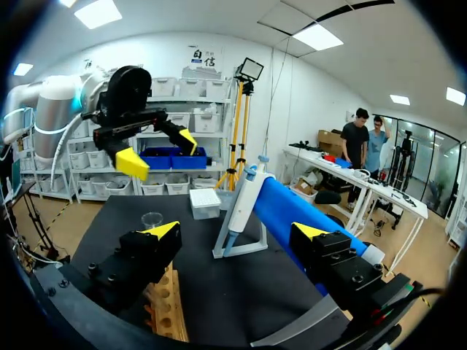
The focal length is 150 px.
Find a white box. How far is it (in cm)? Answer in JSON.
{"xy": [203, 199], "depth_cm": 56.4}
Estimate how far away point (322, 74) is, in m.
2.573
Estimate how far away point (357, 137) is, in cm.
171.7
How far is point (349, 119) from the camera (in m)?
3.202
